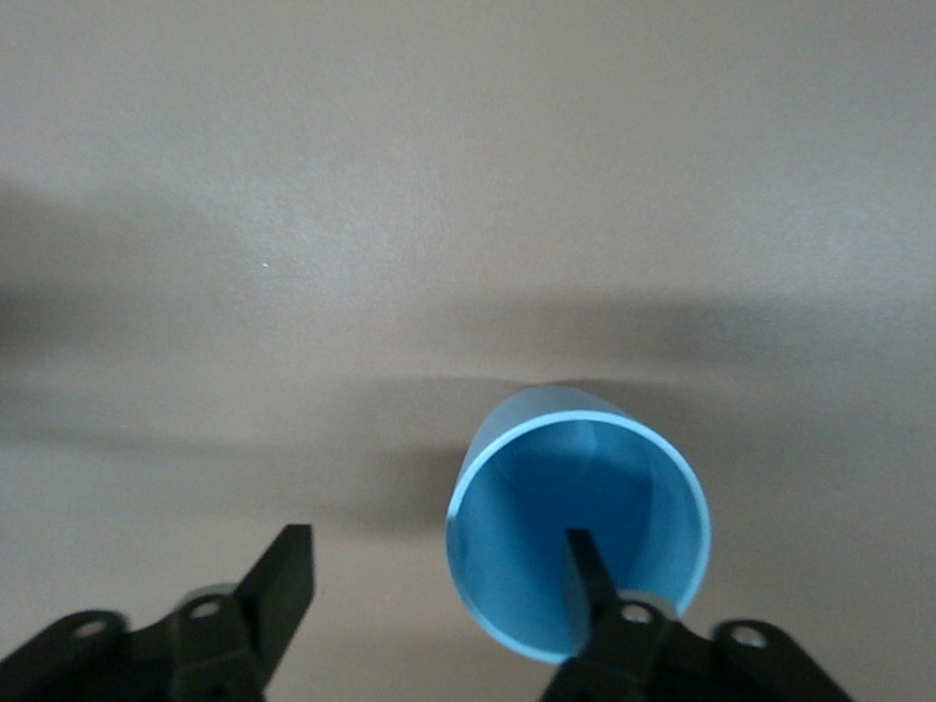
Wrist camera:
Across and up/down, how far is the light-blue cup from where the TCP is pointing?
a. 2.0 inches left and 0.1 inches up
b. 2.0 inches right and 0.1 inches up
Answer: b
